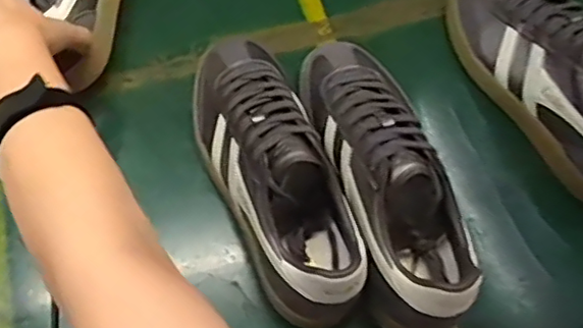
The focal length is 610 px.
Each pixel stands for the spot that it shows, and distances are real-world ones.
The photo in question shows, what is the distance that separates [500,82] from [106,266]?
450mm

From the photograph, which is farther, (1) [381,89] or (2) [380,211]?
(1) [381,89]

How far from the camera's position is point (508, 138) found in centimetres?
60.8

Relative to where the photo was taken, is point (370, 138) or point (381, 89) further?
point (381, 89)

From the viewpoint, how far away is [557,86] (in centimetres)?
56.1

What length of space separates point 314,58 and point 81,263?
0.362 metres

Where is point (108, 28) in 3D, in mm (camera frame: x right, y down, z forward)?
(-172, -128, 557)

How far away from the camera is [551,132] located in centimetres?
57.1

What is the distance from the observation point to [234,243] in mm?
533

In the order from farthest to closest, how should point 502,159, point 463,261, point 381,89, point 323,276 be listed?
point 502,159, point 381,89, point 463,261, point 323,276

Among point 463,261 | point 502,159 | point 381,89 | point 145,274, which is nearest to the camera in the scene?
point 145,274

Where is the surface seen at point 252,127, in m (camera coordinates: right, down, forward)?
(-0.032, -0.029, 0.485)

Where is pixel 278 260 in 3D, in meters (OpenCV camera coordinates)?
(-0.010, 0.072, 0.458)

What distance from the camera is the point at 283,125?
1.573 feet

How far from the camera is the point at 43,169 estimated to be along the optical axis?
0.302m

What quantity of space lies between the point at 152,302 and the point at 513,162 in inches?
16.95

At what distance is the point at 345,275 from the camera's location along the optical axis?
426 millimetres

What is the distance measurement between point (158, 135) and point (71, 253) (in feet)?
0.986

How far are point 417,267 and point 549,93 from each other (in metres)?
0.202

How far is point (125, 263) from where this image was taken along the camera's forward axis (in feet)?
0.916

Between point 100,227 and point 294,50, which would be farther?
point 294,50

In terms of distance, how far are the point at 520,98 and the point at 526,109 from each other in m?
0.013

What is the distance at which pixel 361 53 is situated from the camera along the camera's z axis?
1.924 ft
